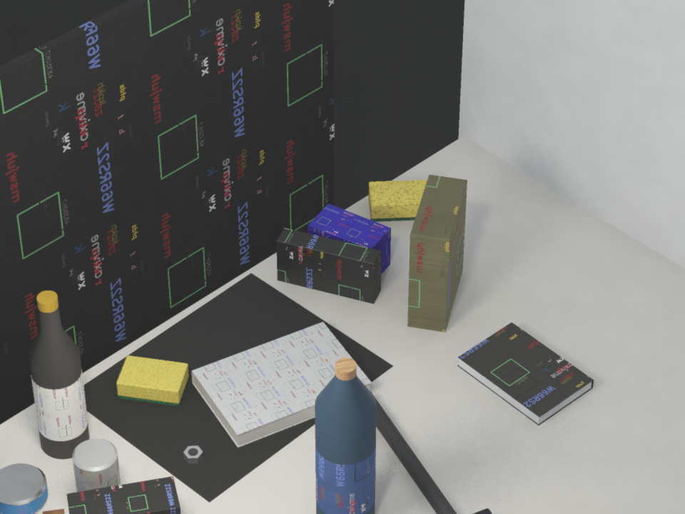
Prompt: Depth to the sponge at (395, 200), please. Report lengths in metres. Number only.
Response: 3.63

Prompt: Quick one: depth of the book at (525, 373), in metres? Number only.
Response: 3.33

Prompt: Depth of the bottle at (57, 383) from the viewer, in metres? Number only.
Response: 3.11

